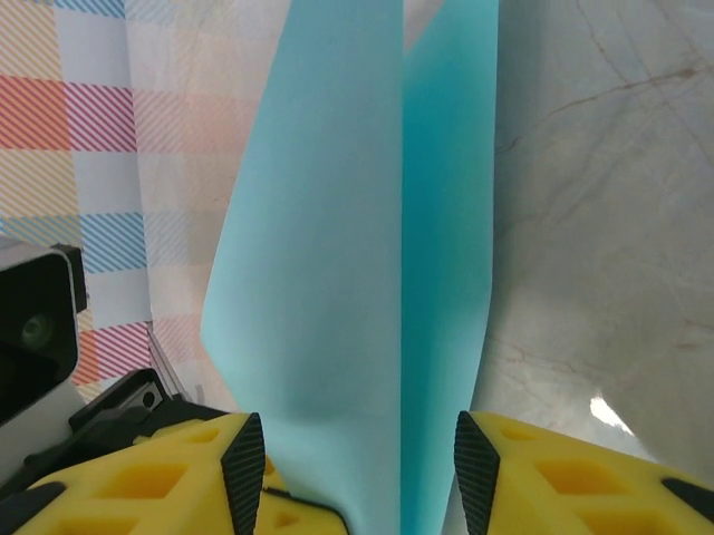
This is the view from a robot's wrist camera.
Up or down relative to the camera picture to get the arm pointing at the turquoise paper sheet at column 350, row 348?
Go up to aim at the turquoise paper sheet at column 350, row 348.

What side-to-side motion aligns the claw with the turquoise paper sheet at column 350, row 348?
I'd say 0.2 cm left.

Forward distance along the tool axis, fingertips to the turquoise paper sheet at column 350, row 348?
Close to 1.1 cm.

